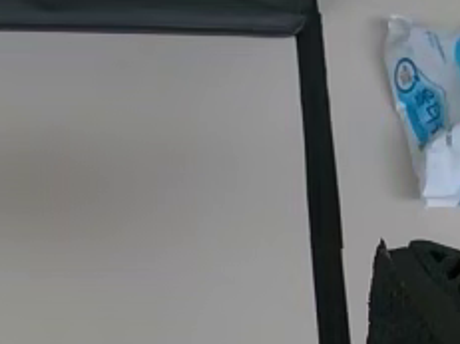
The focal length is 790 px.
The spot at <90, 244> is 0.000 m above the table.
